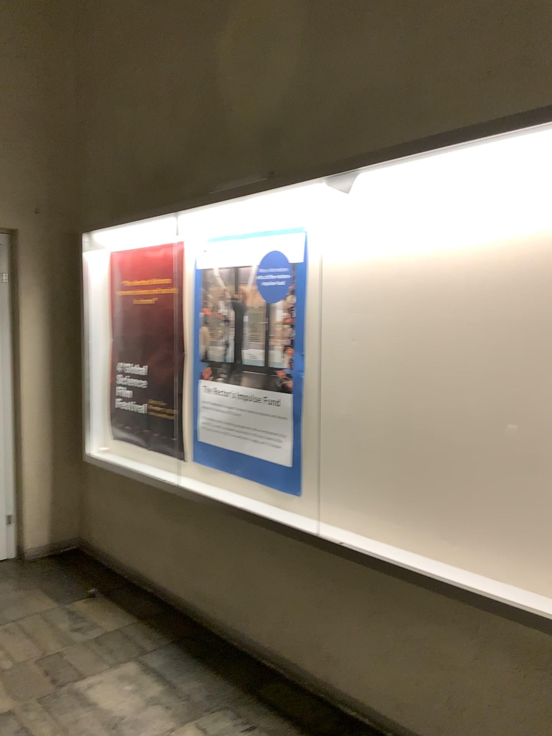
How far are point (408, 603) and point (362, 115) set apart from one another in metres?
1.87

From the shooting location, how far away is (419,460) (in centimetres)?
219

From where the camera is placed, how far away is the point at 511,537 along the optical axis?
1938 mm

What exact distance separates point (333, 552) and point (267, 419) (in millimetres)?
657

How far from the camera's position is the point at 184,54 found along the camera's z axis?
3.27 metres

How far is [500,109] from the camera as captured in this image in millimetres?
1950

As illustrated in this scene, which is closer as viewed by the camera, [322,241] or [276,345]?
[322,241]

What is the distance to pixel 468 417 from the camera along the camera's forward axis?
2.04 m

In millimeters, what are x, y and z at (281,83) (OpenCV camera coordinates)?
(31, -1227, 2715)

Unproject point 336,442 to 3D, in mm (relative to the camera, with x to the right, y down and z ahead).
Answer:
(251, 338, 2494)

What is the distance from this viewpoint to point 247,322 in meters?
2.85

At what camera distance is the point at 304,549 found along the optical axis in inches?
105

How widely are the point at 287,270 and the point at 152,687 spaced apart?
6.31ft

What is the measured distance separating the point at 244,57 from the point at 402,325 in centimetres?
159

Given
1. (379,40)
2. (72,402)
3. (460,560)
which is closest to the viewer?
(460,560)

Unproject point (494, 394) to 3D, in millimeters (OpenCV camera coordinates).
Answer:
(706, 109, 1966)

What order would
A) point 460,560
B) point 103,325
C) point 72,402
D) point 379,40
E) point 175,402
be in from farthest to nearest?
point 72,402 → point 103,325 → point 175,402 → point 379,40 → point 460,560

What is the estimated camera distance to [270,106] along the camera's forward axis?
2.77 metres

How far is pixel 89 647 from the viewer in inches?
119

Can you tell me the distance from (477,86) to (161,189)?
6.44 ft

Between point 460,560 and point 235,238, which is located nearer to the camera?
point 460,560

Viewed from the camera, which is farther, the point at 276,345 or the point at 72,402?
the point at 72,402

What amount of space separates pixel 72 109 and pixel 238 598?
130 inches
